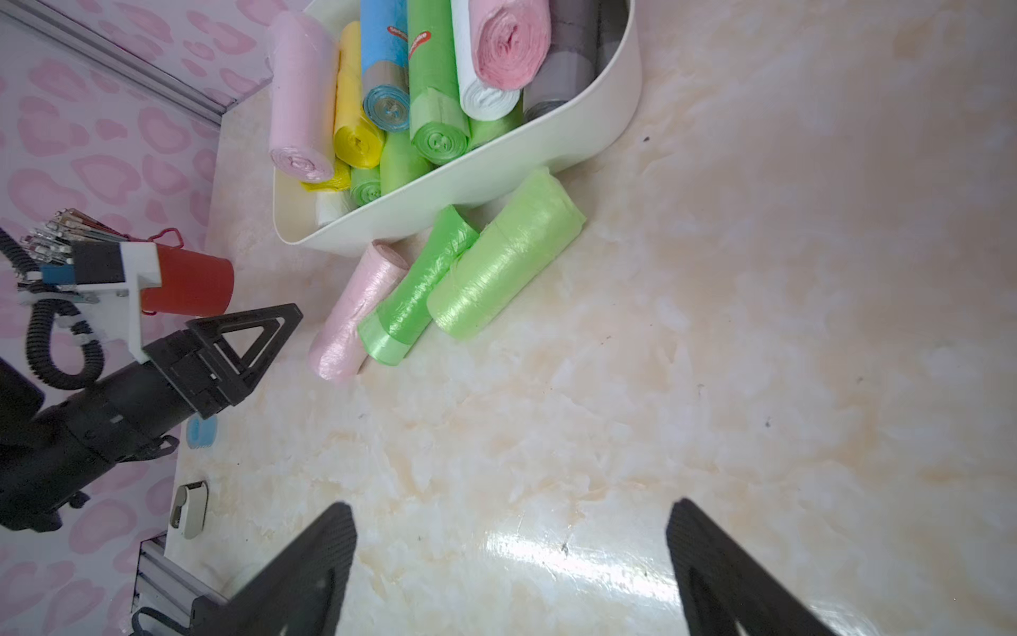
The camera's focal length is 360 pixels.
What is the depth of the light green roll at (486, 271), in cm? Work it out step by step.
True span ≈ 13.4 cm
Edge pixels: (436, 322), (566, 192)
Apparent span = √((566 − 436)² + (322 − 192)²) = 184 px
Distance from the camera = focal length × true span ÷ apparent span = 360 × 13.4 ÷ 184 = 26.2 cm
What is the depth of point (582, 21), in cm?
22.3
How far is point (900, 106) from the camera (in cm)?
20.0
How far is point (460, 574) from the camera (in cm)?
30.1
